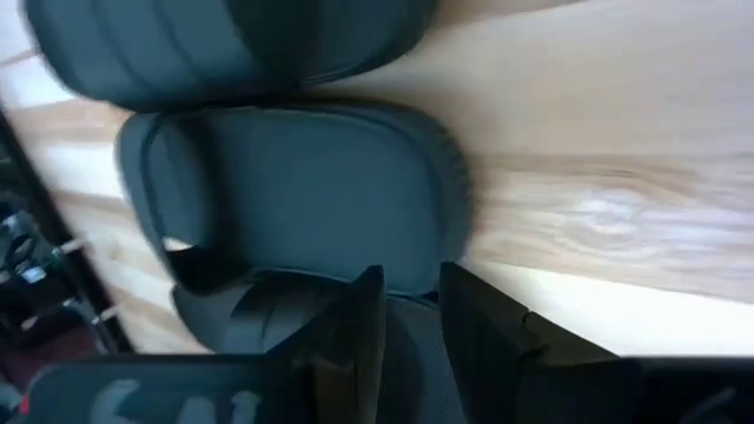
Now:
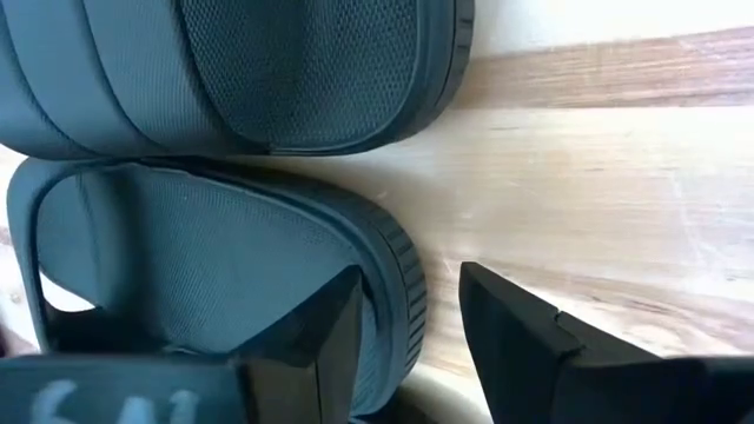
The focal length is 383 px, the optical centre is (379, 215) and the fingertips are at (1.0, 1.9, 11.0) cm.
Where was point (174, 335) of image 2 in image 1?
[259, 257]
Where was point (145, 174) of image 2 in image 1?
[219, 117]
